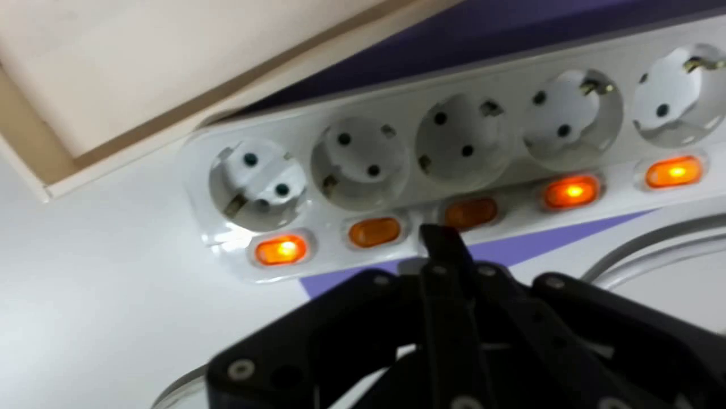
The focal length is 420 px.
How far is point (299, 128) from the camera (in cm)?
16.1
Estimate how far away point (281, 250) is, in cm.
17.9
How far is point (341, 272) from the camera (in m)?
0.22
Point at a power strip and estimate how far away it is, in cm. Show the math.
Position in the image: (598, 108)
Opposite edges: (448, 72), (482, 241)
Span in pixels = sqrt((482 - 448)^2 + (241 - 72)^2) = 172 px
True span: about 7.3 cm
Depth = focal length * true span / span in pixels = 420 * 7.3 / 172 = 17.8 cm
